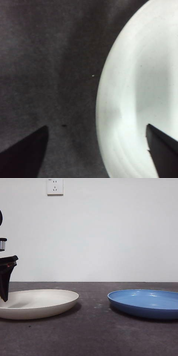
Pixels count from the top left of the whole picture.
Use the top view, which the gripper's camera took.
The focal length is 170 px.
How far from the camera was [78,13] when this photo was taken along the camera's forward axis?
137 millimetres

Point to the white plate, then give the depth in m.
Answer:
[169, 74], 0.144 m

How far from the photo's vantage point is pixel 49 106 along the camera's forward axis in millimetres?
138

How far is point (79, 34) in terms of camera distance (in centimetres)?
13.8

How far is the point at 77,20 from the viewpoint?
13.7 centimetres

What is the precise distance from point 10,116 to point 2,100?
1.4 centimetres

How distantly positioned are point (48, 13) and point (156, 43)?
0.090 m

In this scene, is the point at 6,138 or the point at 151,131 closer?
the point at 151,131

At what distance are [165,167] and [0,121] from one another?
0.120 metres

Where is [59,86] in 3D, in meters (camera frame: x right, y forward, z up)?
(-0.024, 0.138, 0.002)

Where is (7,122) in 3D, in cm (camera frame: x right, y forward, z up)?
(-6.3, 13.6, -2.6)

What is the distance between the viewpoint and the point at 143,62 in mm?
136

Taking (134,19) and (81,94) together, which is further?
(81,94)

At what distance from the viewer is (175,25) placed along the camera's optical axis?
0.133 metres

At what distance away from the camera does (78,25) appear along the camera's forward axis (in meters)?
0.137

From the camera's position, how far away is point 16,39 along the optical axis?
0.133 metres
